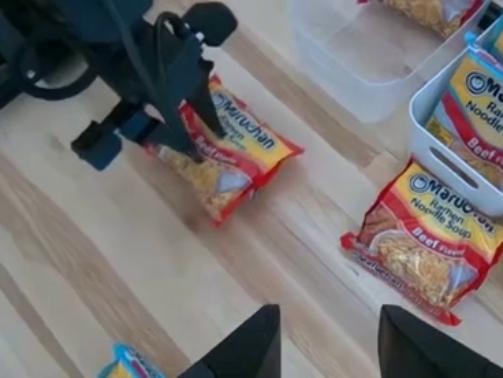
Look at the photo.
| the red Maruchan packet seen at (428, 244) width estimate | 12.4 centimeters |
| the white bin seen at (371, 54) observed depth | 51.5 centimeters |
| the red Maruchan packet seen at (428, 244) depth estimate | 41.8 centimeters |
